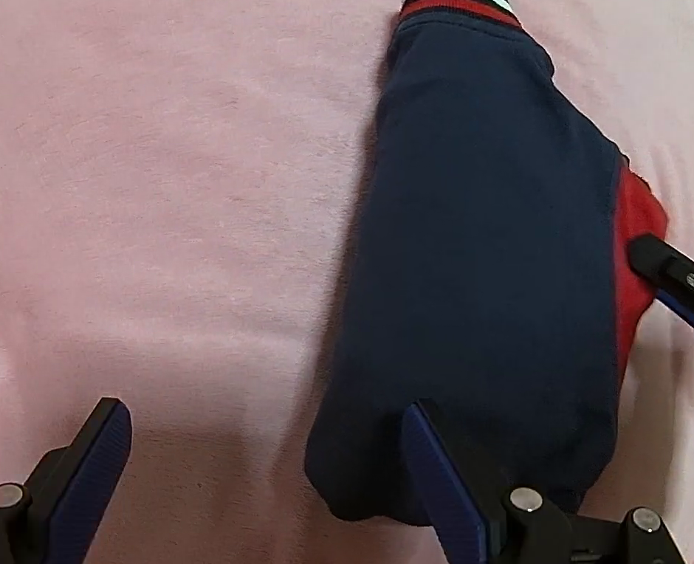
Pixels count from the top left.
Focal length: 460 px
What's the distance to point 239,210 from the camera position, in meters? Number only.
0.239

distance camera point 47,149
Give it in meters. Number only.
0.222

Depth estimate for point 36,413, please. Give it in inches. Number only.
7.7

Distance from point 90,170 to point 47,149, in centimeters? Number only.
3.5

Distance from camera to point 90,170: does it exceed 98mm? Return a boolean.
True

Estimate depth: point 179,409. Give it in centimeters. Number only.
21.3

